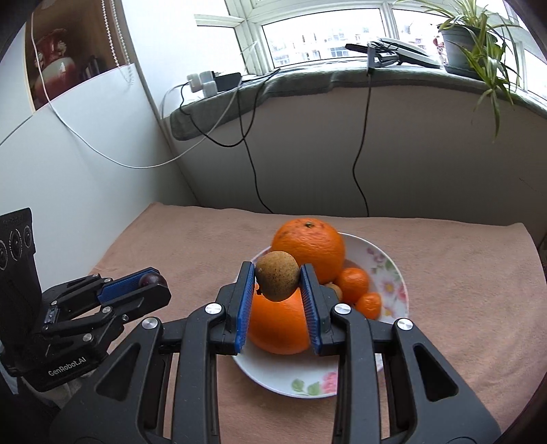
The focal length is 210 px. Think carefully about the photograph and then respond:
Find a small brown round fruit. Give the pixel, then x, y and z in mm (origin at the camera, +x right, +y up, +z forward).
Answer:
(278, 280), at (2, -36, 112)

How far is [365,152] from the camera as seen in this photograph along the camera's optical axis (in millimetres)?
353

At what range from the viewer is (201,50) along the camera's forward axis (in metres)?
0.564

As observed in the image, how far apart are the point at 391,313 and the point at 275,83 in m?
0.389

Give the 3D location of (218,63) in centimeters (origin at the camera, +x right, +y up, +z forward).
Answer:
(-25.1, 67.4, 73.2)

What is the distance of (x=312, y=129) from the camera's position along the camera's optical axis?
366 mm

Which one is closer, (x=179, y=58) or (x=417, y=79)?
(x=417, y=79)

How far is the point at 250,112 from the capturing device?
0.385 meters

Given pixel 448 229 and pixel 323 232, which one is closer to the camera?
pixel 323 232

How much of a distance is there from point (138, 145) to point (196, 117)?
182mm

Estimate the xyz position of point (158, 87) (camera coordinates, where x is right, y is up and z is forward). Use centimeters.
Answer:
(-33.3, 36.8, 45.4)

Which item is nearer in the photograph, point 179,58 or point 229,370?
point 229,370

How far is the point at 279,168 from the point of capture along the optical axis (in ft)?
1.469

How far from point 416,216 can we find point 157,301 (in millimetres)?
484

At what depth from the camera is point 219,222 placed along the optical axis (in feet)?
1.200

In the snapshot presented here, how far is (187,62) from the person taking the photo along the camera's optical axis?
1.718ft

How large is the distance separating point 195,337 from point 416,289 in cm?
22.4

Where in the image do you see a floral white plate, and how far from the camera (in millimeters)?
(393, 273), 179 millimeters

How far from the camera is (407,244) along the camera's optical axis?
0.757ft
